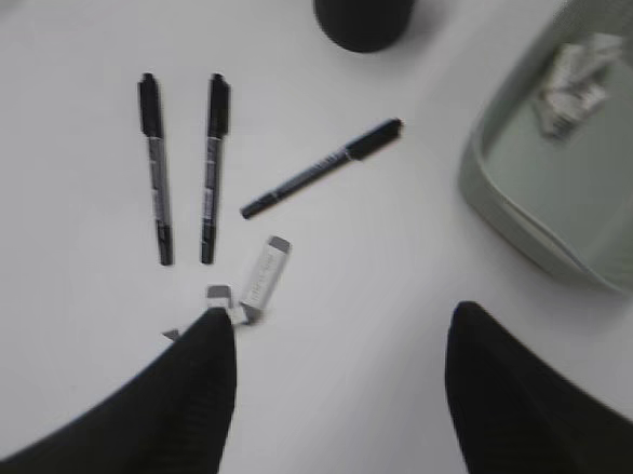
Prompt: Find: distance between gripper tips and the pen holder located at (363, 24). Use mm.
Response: 312mm.

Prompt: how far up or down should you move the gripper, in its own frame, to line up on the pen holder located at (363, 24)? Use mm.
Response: 54mm up.

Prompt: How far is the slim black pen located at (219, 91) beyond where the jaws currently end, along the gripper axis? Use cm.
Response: 30.4cm.

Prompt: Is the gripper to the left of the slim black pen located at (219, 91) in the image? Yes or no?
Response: No.

